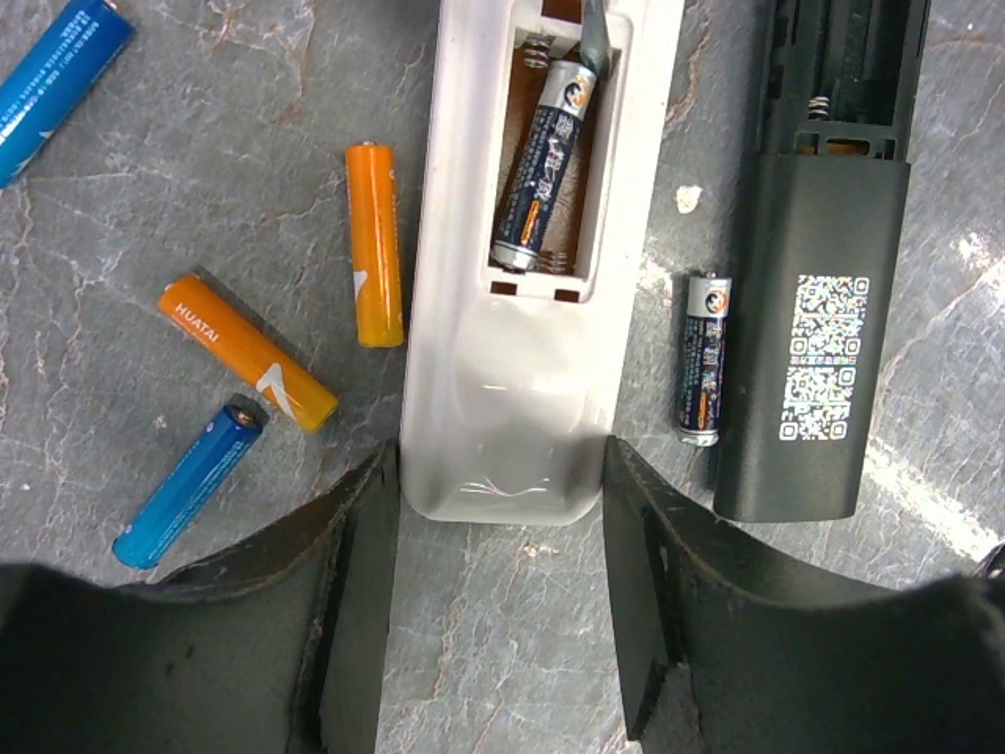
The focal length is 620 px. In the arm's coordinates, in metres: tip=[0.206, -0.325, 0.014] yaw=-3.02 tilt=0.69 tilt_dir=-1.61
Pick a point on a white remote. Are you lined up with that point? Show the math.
White remote: at (503, 409)
Where the gripper would land, going straight down: (502, 458)
Gap right in the picture ≈ 0.000 m
Gap up in the picture ≈ 0.015 m
Picture right, in the arm's axes = (cos(yaw), sin(yaw)) = (cos(-3.02), sin(-3.02)) = (-0.993, -0.121)
Picture up, in the arm's axes = (-sin(yaw), cos(yaw)) = (0.121, -0.993)
Move = gap right × picture right + gap up × picture up = 0.000 × (-0.993, -0.121) + 0.015 × (0.121, -0.993) = (0.002, -0.015) m
Goal = tip + move = (0.206, -0.325) + (0.002, -0.015) = (0.208, -0.340) m
Distance to move = √(0.002² + (-0.015)²) = 0.015 m
Lined up (within 0.02 m)? 0.015 < 0.02, so yes
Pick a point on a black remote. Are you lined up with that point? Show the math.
Black remote: at (825, 267)
Where the gripper would land, going straight down: (502, 458)
Gap right in the picture ≈ 0.076 m
Gap up in the picture ≈ 0.045 m
Picture right, in the arm's axes = (cos(yaw), sin(yaw)) = (cos(-3.02), sin(-3.02)) = (-0.993, -0.121)
Picture up, in the arm's axes = (-sin(yaw), cos(yaw)) = (0.121, -0.993)
Move = gap right × picture right + gap up × picture up = 0.076 × (-0.993, -0.121) + 0.045 × (0.121, -0.993) = (-0.070, -0.054) m
Goal = tip + move = (0.206, -0.325) + (-0.070, -0.054) = (0.136, -0.379) m
Distance to move = √((-0.070)² + (-0.054)²) = 0.088 m
Lined up (within 0.02 m)? 0.088 ≥ 0.02, so no
